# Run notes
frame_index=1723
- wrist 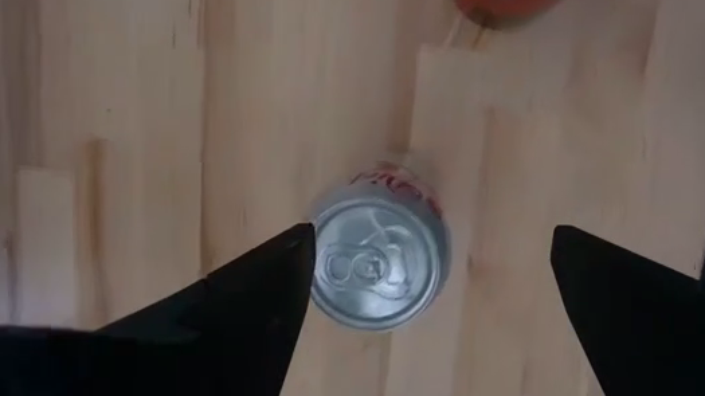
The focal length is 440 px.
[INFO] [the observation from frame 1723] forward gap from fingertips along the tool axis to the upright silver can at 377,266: 47 millimetres
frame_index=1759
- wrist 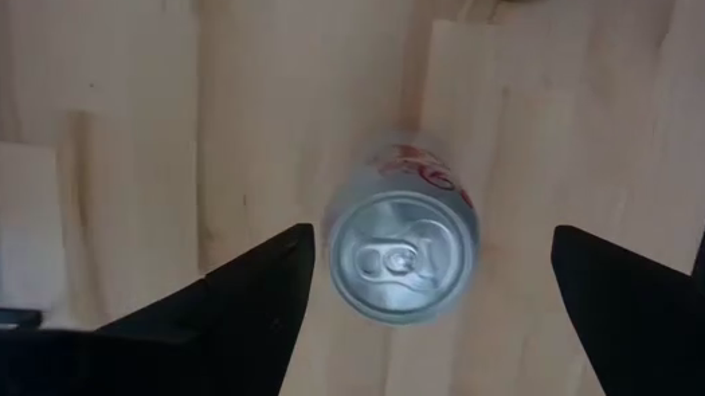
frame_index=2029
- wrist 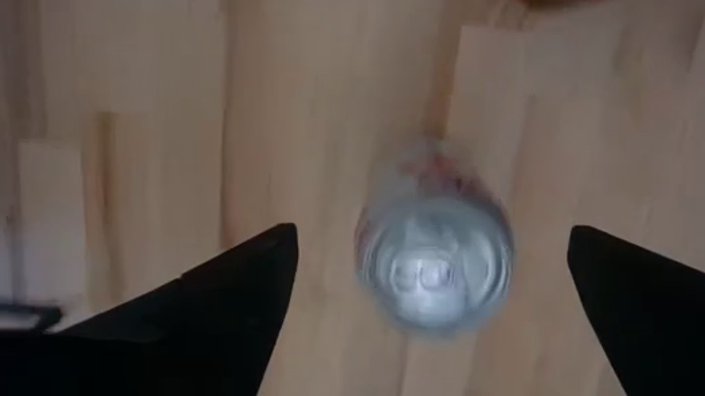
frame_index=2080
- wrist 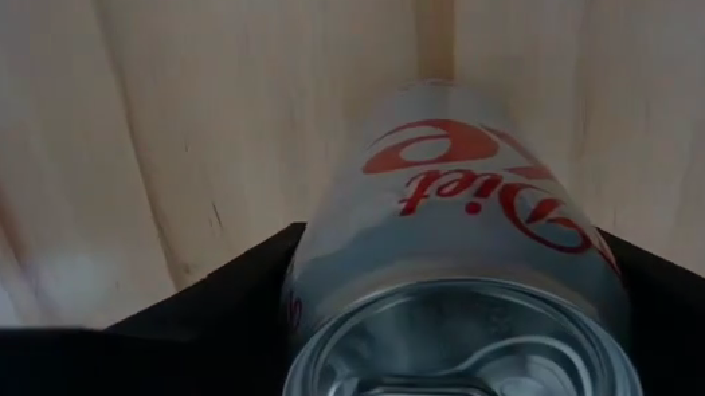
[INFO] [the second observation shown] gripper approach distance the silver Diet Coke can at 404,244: 43 millimetres
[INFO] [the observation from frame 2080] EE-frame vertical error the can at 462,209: 27 millimetres up
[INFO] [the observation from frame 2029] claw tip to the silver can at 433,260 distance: 50 millimetres
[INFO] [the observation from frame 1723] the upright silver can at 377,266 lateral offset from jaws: 18 millimetres to the left
